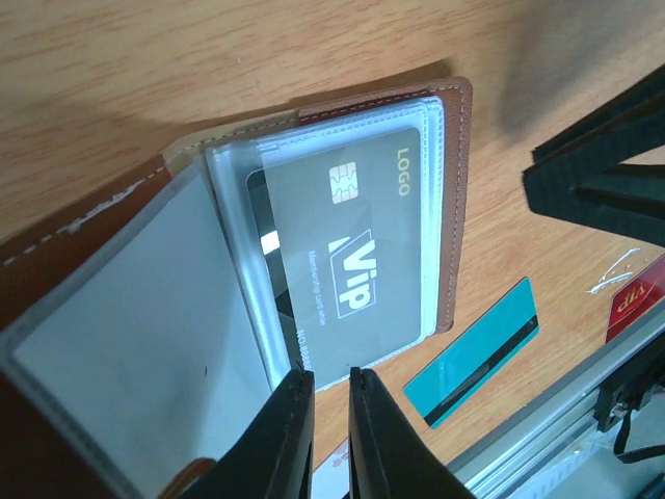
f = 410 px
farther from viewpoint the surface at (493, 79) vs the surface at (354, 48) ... the surface at (493, 79)
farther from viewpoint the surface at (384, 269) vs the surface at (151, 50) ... the surface at (384, 269)
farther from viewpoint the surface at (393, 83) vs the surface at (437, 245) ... the surface at (437, 245)
